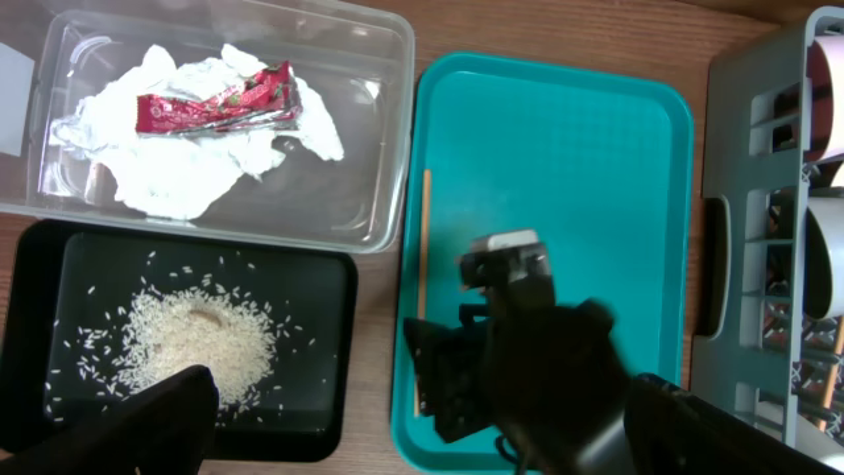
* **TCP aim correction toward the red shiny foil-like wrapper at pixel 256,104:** left 143 millimetres, up 15 millimetres
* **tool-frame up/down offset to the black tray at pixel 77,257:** down 109 millimetres
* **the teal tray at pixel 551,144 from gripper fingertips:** 404 millimetres
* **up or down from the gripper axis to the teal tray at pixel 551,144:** down
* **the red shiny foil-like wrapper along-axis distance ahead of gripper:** 305 millimetres
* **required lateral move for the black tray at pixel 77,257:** left
